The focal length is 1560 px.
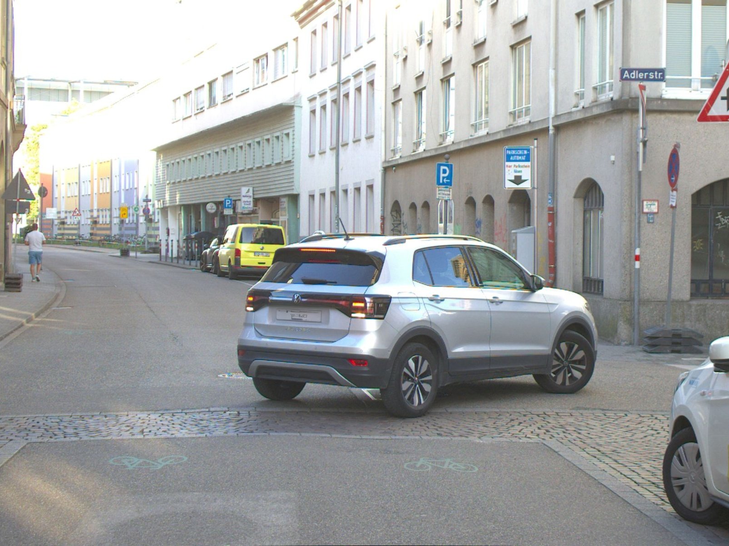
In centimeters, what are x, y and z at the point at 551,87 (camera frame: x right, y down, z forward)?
(338, -334, 2815)

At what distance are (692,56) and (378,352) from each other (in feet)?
39.6

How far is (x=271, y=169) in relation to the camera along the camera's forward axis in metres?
66.8

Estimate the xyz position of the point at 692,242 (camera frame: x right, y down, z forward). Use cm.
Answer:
(492, -46, 2337)

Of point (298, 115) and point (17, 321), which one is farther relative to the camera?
point (298, 115)

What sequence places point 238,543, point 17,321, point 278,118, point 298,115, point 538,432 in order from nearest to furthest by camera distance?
point 238,543, point 538,432, point 17,321, point 298,115, point 278,118

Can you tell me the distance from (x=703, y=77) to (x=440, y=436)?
12.4m

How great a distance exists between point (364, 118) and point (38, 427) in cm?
3793

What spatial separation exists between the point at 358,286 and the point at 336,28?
143 feet

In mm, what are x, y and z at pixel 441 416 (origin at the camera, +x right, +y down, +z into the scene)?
(670, 1246, 13632)

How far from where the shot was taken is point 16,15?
1626 inches

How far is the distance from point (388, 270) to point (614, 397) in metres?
3.08

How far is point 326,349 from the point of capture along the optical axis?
1343cm

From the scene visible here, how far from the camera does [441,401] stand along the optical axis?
538 inches

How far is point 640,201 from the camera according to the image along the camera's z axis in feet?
76.4

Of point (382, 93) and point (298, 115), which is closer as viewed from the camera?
point (382, 93)

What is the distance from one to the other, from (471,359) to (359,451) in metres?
2.77

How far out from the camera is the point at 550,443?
12.3 metres

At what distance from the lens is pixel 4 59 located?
37.8 m

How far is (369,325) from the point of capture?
1325 centimetres

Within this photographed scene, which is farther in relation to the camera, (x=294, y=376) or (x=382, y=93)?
(x=382, y=93)

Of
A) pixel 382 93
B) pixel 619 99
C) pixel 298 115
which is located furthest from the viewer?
pixel 298 115

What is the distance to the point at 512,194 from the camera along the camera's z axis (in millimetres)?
31196
